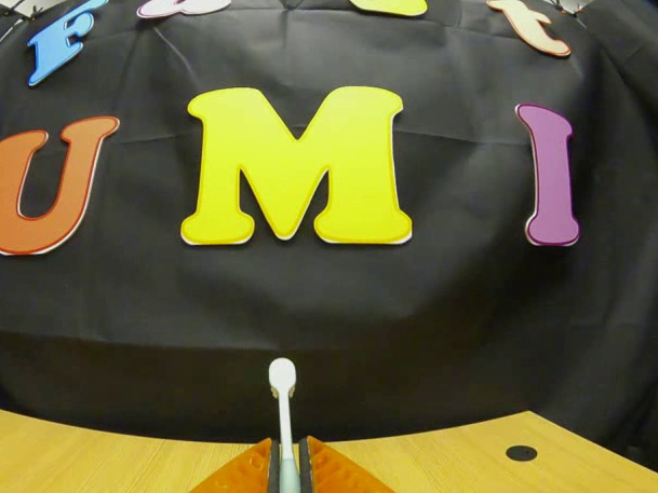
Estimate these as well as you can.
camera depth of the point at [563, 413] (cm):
49.0
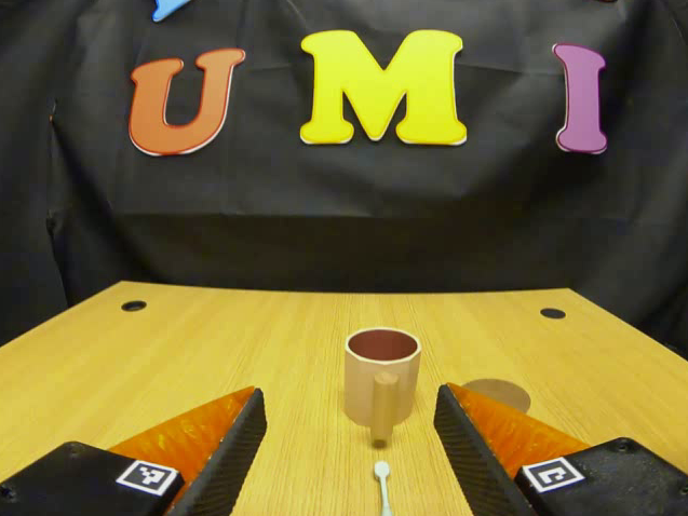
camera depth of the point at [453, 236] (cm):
67.0
